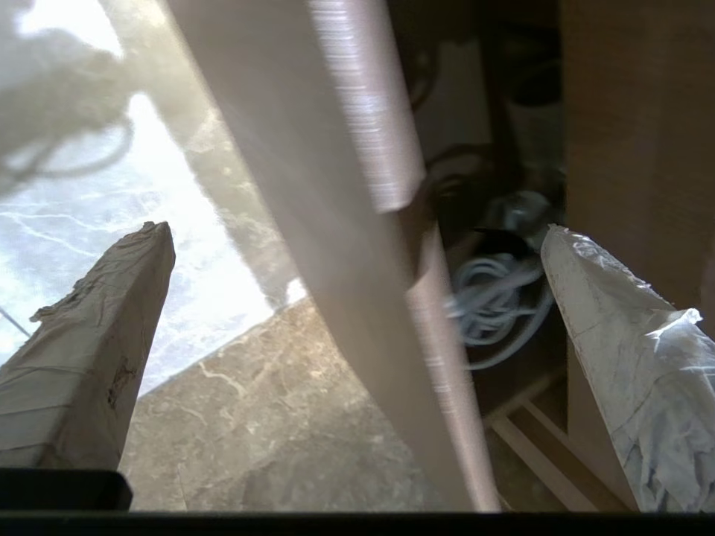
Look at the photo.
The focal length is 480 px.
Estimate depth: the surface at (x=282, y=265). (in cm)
74.2

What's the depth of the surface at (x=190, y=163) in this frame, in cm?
59.4

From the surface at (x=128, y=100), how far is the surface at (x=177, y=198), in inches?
5.2

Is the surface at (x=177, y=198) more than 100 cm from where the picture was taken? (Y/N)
N.

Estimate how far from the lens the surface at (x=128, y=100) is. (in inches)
20.7

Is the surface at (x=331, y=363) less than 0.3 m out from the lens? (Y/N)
N.

